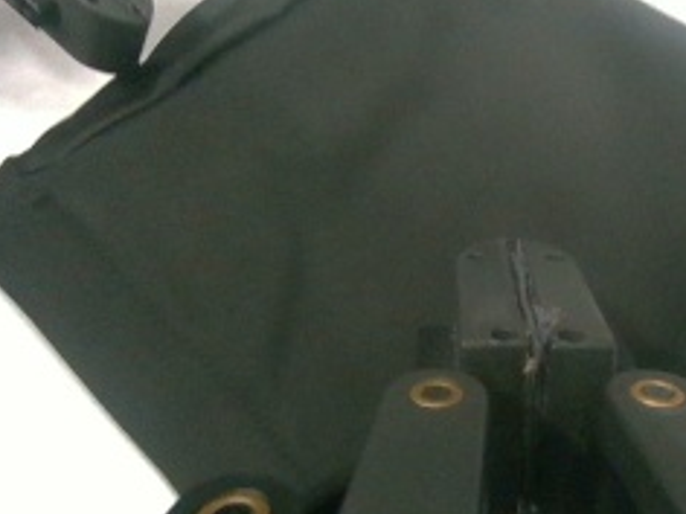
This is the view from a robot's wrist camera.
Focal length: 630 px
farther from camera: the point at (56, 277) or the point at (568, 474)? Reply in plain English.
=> The more distant is the point at (56, 277).
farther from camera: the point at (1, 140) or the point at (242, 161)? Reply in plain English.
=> The more distant is the point at (1, 140).
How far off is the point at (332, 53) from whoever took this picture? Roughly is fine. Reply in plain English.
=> 21 cm.
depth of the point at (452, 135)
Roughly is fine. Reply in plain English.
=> Roughly 19 cm from the viewpoint.
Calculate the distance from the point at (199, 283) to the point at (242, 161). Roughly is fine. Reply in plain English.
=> roughly 4 cm
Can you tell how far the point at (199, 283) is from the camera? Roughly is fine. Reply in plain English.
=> Maybe 19 cm.
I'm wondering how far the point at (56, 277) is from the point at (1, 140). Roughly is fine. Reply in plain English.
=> Roughly 8 cm in a straight line.
